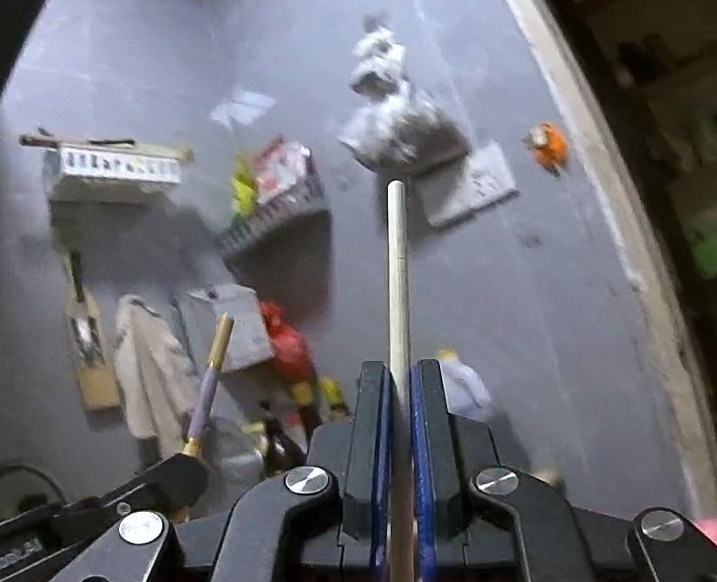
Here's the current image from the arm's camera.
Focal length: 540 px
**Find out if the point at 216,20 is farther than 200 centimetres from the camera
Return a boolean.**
False

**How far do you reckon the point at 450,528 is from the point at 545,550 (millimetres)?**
16 millimetres

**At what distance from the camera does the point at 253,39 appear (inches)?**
Estimated at 48.2 inches.

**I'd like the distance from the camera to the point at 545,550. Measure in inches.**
Roughly 2.6 inches from the viewpoint.

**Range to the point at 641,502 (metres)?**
That's 0.731 metres.

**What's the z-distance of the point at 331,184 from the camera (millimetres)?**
About 1083 millimetres.

